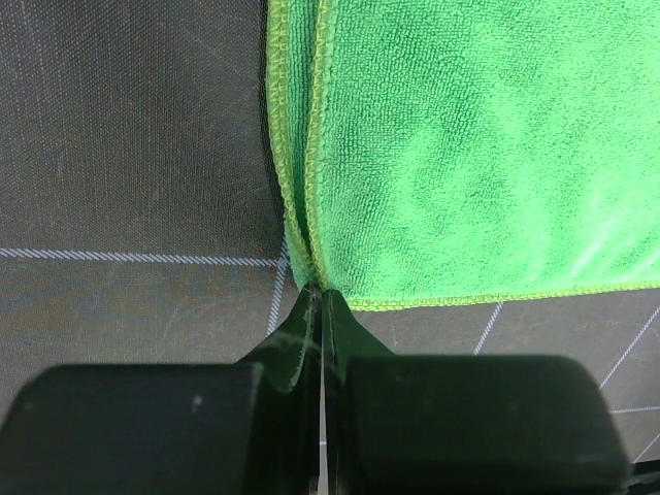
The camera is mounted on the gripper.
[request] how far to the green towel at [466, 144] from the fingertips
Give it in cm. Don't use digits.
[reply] Seven centimetres.
